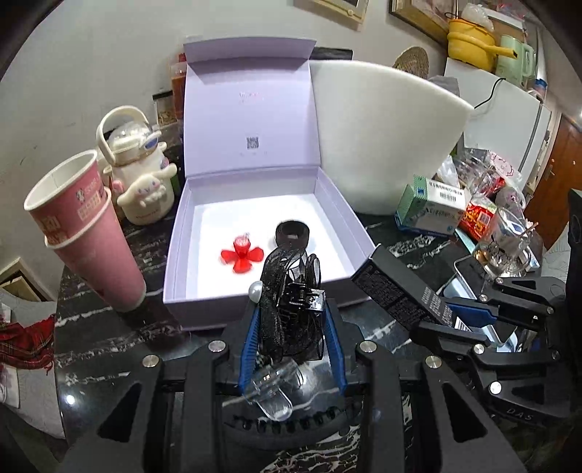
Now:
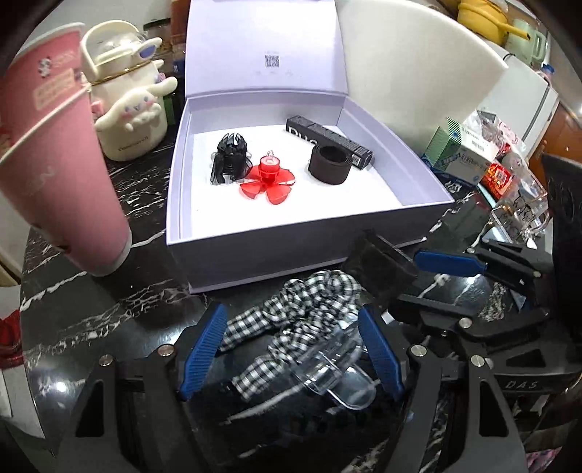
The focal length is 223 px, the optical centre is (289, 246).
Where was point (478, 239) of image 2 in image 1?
[439, 292]
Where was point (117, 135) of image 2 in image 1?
[134, 209]
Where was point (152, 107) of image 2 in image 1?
[159, 189]
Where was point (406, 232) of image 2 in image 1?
[343, 295]
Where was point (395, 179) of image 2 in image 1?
[349, 246]
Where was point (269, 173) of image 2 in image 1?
[240, 251]
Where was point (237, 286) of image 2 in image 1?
[211, 329]
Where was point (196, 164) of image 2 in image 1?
[193, 235]
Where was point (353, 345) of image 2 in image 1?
[276, 376]
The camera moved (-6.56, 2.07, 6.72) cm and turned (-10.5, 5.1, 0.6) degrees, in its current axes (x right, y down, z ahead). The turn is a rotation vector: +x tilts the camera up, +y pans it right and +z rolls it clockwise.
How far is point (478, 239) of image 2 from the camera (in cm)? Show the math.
In image 1: (439, 292)
Lens distortion: too large to triangulate
Estimated depth ≈ 22.4 cm
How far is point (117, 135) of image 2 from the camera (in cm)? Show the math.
In image 1: (134, 209)
Lens distortion: too large to triangulate
Estimated depth ≈ 16.7 cm
